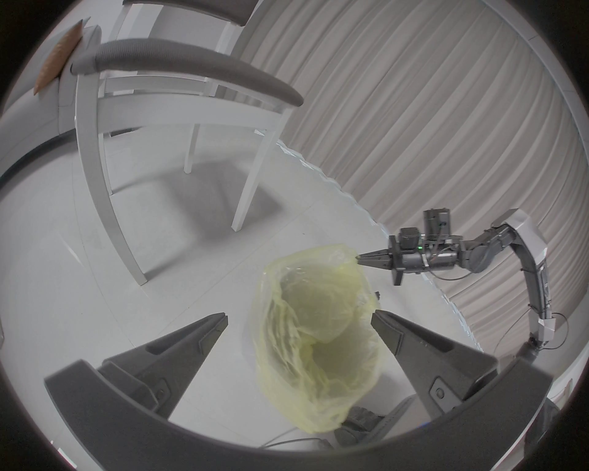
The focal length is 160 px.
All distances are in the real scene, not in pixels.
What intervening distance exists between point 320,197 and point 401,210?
29.07 inches

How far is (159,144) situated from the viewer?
60.3 centimetres

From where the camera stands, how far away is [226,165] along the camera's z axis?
0.758 metres

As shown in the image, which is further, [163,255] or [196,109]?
[163,255]

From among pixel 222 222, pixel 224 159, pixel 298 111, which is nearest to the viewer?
pixel 222 222

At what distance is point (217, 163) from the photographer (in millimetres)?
731

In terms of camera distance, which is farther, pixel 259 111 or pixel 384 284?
pixel 384 284

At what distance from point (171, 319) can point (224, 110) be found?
0.432 metres

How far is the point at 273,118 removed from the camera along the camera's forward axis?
0.903 feet

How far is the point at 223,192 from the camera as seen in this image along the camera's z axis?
62.5cm

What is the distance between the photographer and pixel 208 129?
37.52 inches

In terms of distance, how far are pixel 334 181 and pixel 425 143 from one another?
82.5 centimetres

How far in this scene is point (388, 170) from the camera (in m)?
1.089

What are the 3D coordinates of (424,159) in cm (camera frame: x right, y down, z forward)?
(97.9, -58.5, 92.5)

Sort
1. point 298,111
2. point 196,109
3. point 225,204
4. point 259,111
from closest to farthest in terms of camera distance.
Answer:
point 196,109, point 259,111, point 225,204, point 298,111

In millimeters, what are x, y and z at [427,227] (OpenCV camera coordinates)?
(264, -18, 260)

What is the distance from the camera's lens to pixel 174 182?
521 millimetres

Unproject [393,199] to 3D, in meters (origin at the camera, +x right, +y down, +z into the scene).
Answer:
(0.815, -0.313, 1.172)

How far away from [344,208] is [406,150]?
26.59 inches

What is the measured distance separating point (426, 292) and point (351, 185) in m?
1.105

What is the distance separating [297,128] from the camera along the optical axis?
123.4cm

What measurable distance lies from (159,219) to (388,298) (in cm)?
104.5

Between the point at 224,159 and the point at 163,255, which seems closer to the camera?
the point at 163,255
